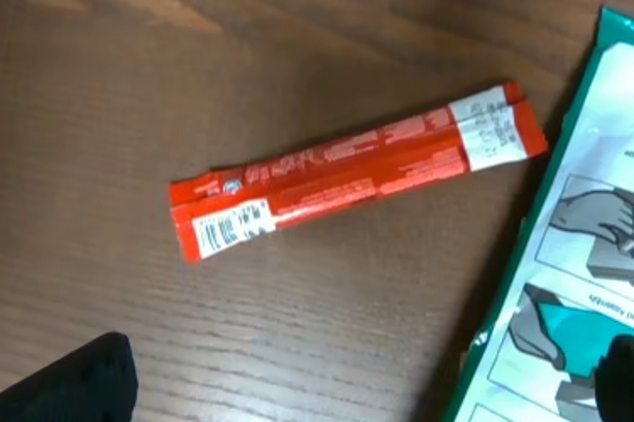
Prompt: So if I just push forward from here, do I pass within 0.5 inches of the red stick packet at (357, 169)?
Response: No.

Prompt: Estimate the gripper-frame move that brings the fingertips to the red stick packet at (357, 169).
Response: Left: 0.1 inches, down: 1.0 inches, forward: 5.2 inches.

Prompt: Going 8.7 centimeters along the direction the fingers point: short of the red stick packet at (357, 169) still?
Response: Yes.

